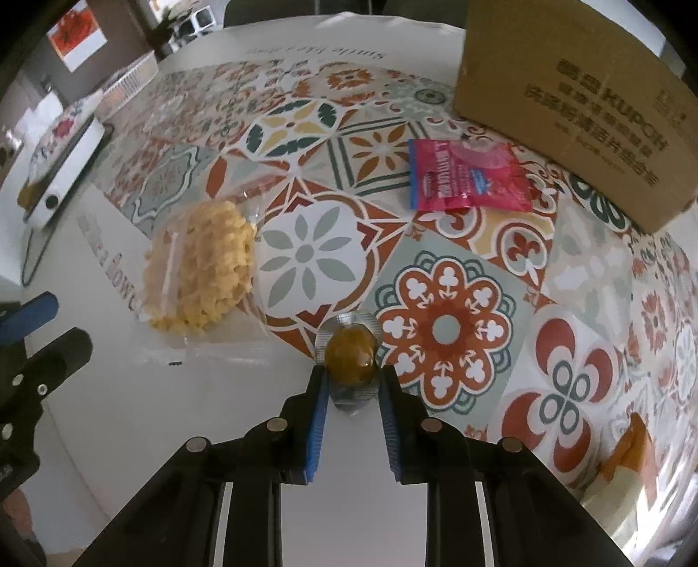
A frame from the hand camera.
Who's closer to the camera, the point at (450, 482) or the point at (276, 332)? point at (450, 482)
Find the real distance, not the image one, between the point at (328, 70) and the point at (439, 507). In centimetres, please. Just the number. 36.3
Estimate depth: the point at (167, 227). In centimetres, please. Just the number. 15.2
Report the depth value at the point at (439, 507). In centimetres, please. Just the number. 4.1
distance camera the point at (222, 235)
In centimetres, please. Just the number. 13.9
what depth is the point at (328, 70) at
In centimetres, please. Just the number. 24.5
